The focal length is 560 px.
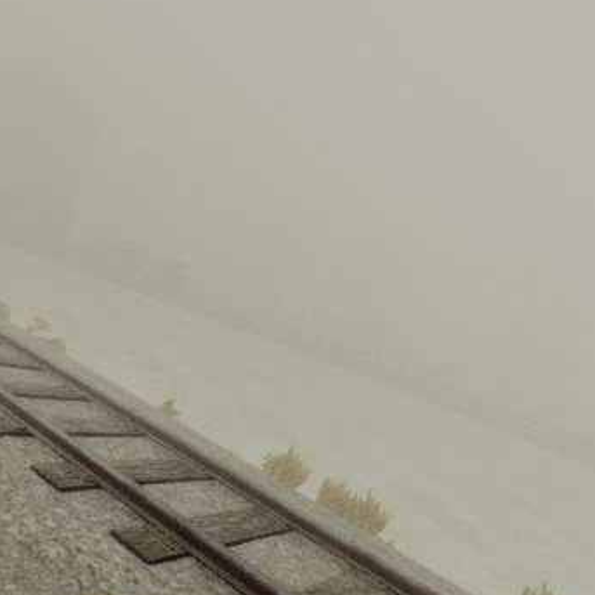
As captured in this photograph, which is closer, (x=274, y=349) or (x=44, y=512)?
(x=44, y=512)

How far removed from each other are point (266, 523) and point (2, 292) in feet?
70.8

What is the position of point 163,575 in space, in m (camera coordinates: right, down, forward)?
(-1.07, 2.32, 4.67)

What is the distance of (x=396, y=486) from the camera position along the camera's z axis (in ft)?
47.3

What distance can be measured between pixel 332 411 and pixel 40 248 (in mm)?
31475

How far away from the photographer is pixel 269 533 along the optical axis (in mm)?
5949

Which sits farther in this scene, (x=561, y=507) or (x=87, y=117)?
(x=87, y=117)

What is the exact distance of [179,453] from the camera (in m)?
7.58

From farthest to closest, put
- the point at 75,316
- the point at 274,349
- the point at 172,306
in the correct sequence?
1. the point at 172,306
2. the point at 274,349
3. the point at 75,316

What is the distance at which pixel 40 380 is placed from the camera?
30.6ft

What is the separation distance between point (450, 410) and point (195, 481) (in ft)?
95.6

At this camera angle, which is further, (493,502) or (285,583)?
(493,502)

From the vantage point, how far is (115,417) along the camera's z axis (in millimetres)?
8617

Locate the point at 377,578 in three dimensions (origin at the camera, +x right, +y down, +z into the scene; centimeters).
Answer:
(84, 293, 550)

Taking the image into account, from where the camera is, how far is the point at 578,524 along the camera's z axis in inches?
634

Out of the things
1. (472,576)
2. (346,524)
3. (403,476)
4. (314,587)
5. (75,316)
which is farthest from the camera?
(75,316)

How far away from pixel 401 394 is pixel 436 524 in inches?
894
